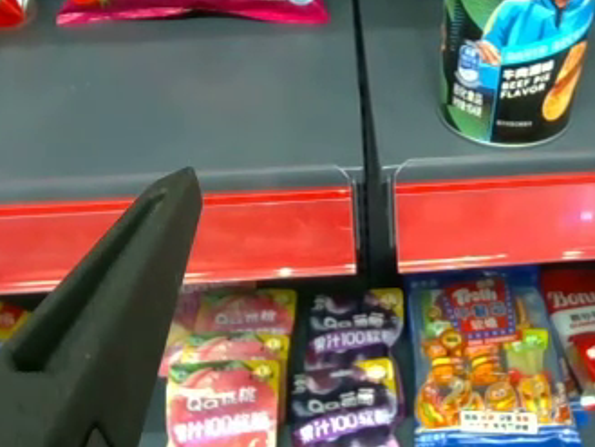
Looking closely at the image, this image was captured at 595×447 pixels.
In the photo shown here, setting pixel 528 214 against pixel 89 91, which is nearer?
pixel 528 214

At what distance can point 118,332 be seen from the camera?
0.092m

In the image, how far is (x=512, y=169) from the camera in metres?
0.253

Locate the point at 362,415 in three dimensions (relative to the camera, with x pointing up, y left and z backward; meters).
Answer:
(-0.193, -0.068, -0.594)

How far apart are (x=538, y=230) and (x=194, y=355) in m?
0.480

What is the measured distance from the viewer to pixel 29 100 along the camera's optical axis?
13.30 inches

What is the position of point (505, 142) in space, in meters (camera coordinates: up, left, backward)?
(0.037, -0.095, -0.258)

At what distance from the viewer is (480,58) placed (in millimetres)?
240

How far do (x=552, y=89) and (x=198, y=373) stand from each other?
0.491 metres

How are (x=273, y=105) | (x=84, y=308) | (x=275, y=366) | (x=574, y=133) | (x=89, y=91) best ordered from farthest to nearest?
1. (x=275, y=366)
2. (x=89, y=91)
3. (x=273, y=105)
4. (x=574, y=133)
5. (x=84, y=308)

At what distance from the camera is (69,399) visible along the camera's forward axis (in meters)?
0.078

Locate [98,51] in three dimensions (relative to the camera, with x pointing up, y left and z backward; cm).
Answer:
(10.2, 11.6, -37.5)

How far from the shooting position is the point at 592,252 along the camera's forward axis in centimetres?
25.0

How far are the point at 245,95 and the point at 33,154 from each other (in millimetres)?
103

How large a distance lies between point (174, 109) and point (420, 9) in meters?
0.175

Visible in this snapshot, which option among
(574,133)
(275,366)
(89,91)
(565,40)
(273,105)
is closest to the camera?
(565,40)

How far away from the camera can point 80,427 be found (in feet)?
0.262

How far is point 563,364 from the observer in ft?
1.950

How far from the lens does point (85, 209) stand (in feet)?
0.901

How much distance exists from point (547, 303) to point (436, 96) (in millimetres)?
441

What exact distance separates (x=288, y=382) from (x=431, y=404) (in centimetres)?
15.5

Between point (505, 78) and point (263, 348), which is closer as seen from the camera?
point (505, 78)

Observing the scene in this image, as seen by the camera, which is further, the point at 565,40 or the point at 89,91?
the point at 89,91
